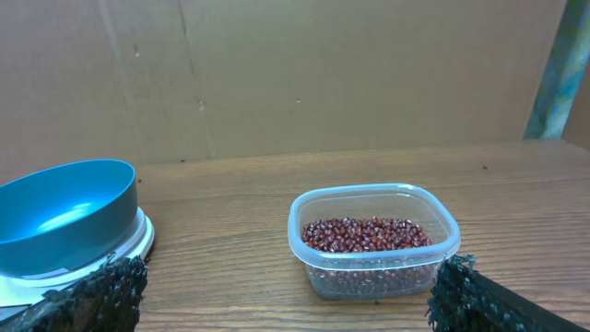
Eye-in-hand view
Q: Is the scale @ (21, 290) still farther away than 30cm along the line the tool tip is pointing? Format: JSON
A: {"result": false}
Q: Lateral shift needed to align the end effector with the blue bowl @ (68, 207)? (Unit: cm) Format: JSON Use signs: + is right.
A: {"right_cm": -30}
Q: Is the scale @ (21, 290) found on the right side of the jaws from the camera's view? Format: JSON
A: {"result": false}
